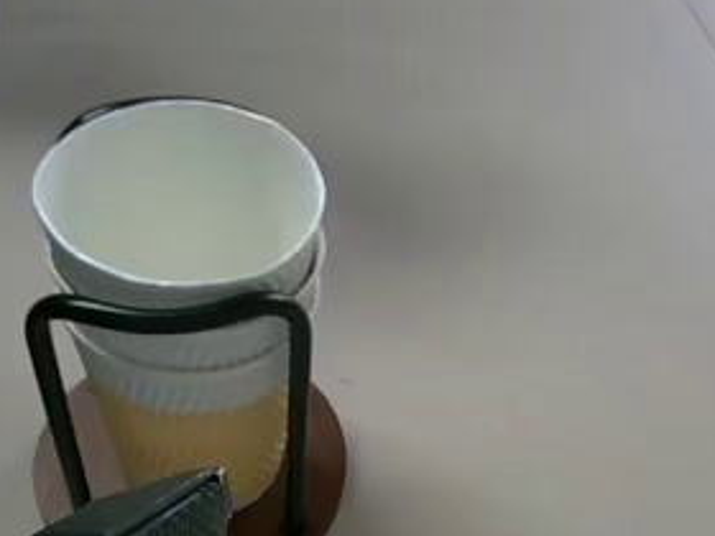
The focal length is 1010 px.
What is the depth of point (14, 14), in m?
0.487
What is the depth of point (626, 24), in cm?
58.1
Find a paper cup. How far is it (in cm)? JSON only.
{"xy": [172, 202], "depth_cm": 27.3}
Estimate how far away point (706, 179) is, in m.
0.501
